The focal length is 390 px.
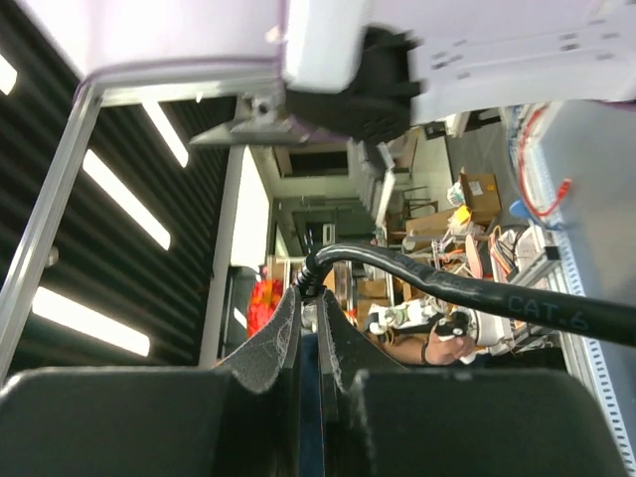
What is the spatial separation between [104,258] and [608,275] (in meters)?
2.67

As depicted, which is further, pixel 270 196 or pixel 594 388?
pixel 270 196

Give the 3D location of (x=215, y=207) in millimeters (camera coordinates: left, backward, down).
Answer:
(1088, -4193, -347)

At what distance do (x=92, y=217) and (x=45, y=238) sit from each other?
2.10 meters

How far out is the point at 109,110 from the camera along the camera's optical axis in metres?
2.70

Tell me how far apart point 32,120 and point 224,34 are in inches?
77.51

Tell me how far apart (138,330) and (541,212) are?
2.75 m

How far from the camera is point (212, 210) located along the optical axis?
413.5 cm

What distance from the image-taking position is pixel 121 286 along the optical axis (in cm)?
267.2

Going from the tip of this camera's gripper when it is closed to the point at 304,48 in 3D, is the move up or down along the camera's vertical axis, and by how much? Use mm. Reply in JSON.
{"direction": "up", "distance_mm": 166}

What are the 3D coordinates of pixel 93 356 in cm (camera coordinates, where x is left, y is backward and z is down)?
(135.6, -235.1, 71.3)

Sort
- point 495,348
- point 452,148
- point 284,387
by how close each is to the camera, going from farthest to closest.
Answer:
1. point 452,148
2. point 495,348
3. point 284,387

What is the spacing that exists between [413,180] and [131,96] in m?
5.57

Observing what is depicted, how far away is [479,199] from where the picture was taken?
3.02 metres

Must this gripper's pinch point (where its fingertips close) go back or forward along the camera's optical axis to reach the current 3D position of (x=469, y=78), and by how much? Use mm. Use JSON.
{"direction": "forward", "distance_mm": 186}

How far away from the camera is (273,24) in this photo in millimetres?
657

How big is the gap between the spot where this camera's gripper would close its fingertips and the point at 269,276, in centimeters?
359.1

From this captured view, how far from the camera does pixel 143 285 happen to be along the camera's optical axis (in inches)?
114.13

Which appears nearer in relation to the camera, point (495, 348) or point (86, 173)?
point (495, 348)

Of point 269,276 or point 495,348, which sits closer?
point 495,348

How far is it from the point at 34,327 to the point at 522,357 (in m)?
2.23

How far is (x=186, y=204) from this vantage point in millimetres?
3626

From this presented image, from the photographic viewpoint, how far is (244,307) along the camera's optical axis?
387.9 cm

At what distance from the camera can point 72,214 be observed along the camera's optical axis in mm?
2298

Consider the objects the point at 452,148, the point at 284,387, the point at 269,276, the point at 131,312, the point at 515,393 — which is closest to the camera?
the point at 515,393

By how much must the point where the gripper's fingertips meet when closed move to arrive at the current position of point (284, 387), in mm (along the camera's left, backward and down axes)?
(2, 95, 0)

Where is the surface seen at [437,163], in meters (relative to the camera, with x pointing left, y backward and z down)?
(-1.690, -5.394, -1.055)
